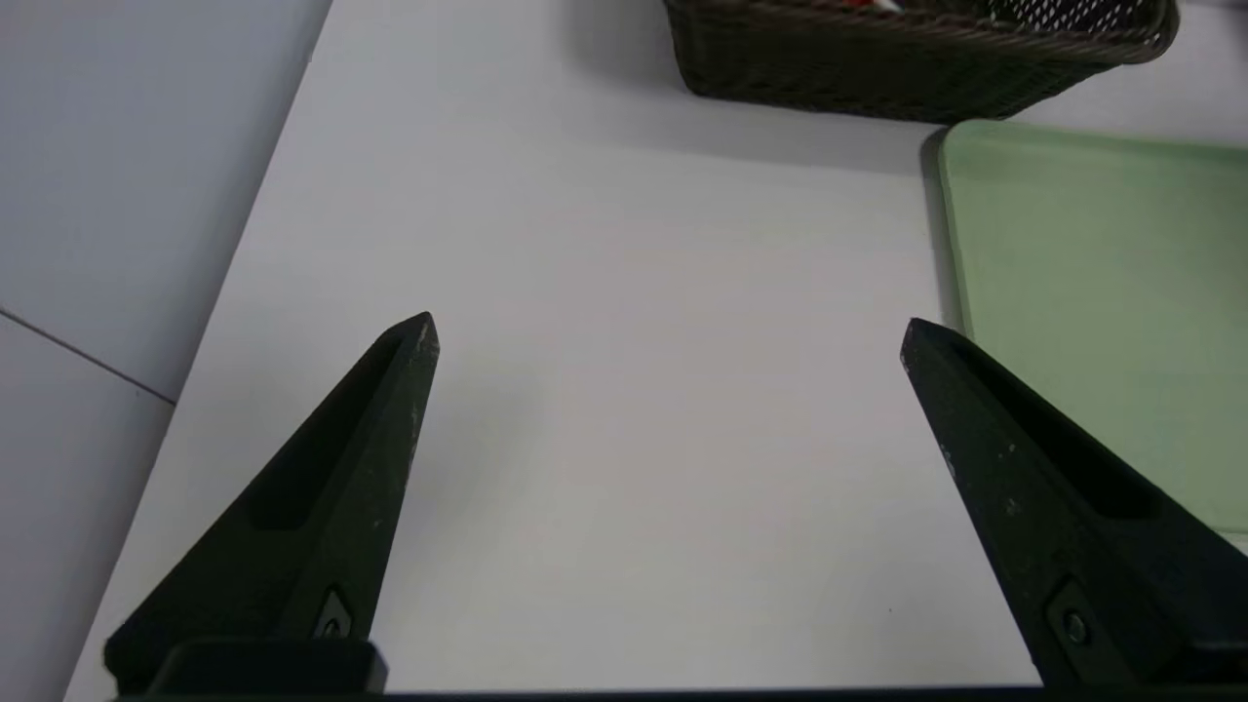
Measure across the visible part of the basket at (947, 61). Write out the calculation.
Physical size ≈ 25.5 cm
Opposite edges: (678, 61), (1145, 61)
Size in pixels = 1145 - 678 = 467 px
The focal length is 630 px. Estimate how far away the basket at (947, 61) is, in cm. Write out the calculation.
Distance from the camera = focal length × physical size / size in pixels = 630 × 25.5 / 467 = 34.4 cm
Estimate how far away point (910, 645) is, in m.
0.294
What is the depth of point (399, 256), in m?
0.363
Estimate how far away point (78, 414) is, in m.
0.277
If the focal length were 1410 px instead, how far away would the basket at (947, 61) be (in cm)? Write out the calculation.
Distance from the camera = focal length × physical size / size in pixels = 1410 × 25.5 / 467 = 77.0 cm
